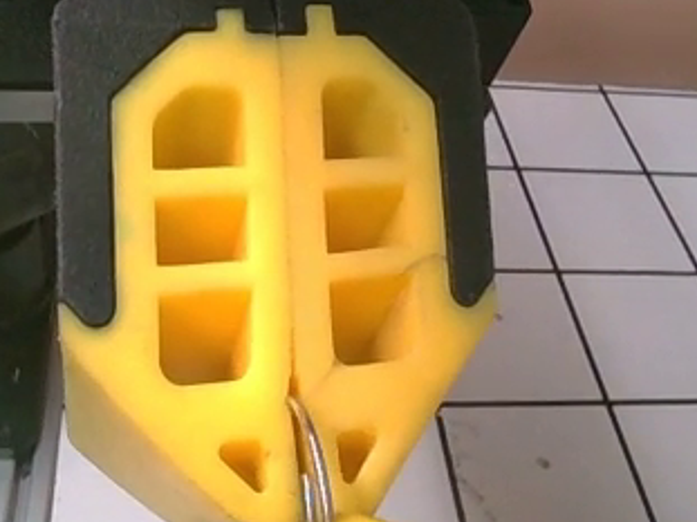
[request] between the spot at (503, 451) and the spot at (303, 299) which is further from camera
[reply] the spot at (503, 451)
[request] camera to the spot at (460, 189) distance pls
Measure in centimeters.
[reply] 10.8 centimeters
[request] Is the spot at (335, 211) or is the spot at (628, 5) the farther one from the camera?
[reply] the spot at (628, 5)
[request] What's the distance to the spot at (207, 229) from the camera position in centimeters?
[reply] 10.3 centimeters
